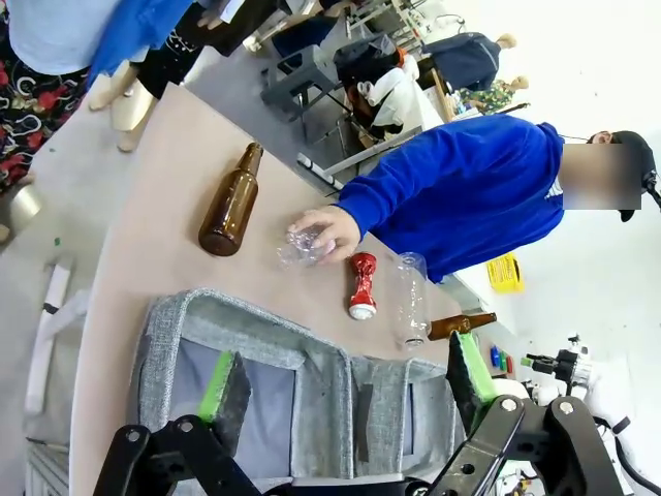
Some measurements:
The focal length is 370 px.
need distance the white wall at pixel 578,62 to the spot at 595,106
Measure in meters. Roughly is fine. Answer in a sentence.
I get 0.5 metres.

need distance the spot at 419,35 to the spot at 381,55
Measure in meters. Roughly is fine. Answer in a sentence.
I get 2.9 metres.

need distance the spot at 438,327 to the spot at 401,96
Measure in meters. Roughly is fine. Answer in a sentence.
I get 2.0 metres.

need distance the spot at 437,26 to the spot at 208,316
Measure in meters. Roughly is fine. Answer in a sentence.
I get 5.2 metres.

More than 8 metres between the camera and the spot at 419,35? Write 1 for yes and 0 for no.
0

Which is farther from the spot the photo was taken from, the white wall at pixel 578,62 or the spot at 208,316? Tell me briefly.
The white wall at pixel 578,62, I'd say.

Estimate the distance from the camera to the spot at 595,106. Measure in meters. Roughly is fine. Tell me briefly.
Close to 3.2 metres.

